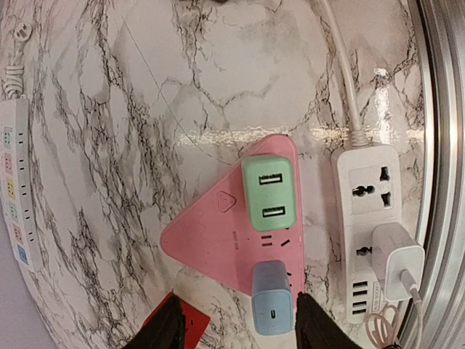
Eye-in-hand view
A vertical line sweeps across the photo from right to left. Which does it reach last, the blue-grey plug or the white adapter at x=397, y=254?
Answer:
The blue-grey plug
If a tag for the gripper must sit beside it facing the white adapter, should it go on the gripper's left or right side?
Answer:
Right
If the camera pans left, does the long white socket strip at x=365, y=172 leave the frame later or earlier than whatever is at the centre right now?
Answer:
Earlier
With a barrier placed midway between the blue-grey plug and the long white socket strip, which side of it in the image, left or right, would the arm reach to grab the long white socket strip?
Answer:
Right
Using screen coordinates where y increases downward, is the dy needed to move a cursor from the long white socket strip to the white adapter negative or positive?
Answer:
Positive
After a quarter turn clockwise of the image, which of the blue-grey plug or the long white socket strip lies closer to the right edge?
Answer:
The long white socket strip
